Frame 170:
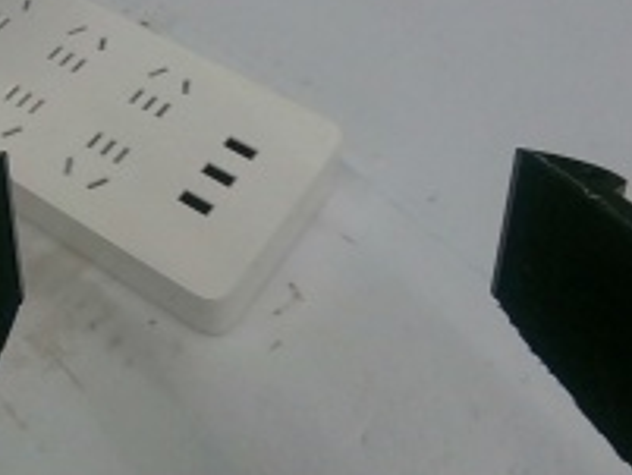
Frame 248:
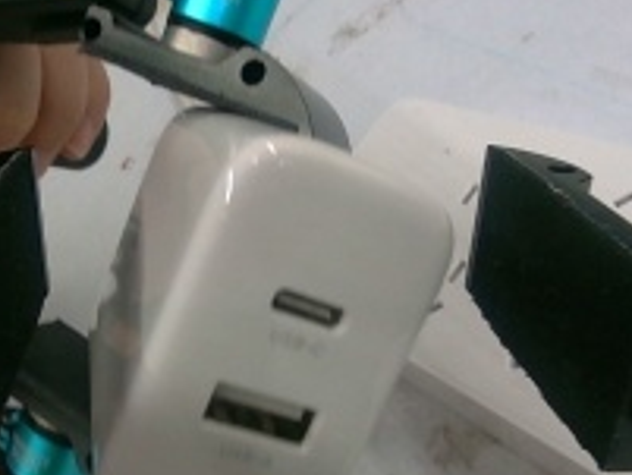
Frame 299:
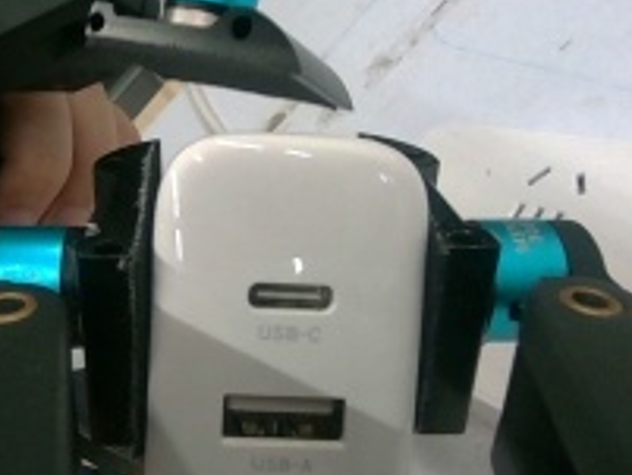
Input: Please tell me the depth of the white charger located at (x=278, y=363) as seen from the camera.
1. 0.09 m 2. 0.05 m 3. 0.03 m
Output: 1.
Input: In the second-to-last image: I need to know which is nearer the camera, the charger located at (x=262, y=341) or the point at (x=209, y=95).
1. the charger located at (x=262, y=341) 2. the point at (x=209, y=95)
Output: 1.
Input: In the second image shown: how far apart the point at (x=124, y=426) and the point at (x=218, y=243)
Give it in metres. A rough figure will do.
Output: 0.02 m
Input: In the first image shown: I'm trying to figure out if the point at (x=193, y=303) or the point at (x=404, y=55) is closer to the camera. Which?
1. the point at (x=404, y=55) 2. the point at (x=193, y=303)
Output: 2.
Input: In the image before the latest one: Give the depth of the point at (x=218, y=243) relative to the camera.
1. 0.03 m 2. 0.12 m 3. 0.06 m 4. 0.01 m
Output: 3.
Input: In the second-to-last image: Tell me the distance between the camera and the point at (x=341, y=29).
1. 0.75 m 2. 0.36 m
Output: 2.
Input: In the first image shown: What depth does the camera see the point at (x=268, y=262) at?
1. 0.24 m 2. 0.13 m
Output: 1.
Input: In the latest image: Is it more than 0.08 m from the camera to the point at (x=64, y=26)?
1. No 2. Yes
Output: 2.
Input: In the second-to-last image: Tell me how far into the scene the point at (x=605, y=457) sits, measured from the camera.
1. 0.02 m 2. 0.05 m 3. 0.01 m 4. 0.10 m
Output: 4.
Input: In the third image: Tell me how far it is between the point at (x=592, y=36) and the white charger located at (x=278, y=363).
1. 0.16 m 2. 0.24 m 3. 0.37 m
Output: 2.
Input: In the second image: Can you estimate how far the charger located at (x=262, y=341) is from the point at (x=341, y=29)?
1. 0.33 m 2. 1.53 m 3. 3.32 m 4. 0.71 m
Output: 1.
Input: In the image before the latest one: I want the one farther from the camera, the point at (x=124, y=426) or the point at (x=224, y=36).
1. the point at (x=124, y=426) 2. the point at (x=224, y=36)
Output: 2.
